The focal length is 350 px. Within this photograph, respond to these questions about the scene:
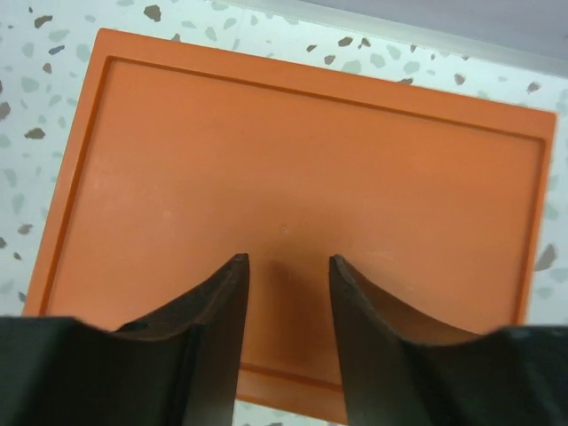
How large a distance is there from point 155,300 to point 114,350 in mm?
132

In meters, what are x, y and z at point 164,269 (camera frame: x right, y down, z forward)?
(-0.060, 0.024, 0.166)

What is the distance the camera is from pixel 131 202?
6.68 inches

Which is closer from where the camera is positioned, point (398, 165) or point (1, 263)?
point (398, 165)

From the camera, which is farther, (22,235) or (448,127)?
(22,235)

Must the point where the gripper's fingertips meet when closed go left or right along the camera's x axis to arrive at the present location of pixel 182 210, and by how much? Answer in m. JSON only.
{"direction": "left", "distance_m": 0.051}

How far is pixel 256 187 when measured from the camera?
0.168 m

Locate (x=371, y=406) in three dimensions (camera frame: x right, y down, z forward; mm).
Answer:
(17, 40, 73)

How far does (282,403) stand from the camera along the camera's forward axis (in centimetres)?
15.8

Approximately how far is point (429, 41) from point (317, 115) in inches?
8.92

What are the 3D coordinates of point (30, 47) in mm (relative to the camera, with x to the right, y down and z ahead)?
(-253, -166, 335)

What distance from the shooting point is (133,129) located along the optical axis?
0.173m

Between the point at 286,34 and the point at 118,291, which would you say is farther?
the point at 286,34

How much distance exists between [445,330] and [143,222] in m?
0.143

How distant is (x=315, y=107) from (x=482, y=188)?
0.088 metres

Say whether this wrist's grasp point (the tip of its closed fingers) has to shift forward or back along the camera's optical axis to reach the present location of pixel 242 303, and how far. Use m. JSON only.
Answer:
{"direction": "back", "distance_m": 0.026}

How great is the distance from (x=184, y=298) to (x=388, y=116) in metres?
0.128

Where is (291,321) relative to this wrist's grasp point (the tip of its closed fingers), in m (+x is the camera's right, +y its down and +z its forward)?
(0.002, 0.030, 0.013)

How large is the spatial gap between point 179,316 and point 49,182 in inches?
12.61

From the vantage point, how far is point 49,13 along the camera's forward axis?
337 mm

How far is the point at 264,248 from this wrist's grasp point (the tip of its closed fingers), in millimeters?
20

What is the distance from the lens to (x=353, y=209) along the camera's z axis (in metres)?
0.166

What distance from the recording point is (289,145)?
0.555ft

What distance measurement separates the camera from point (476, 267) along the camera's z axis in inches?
6.36

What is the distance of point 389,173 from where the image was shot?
166 millimetres
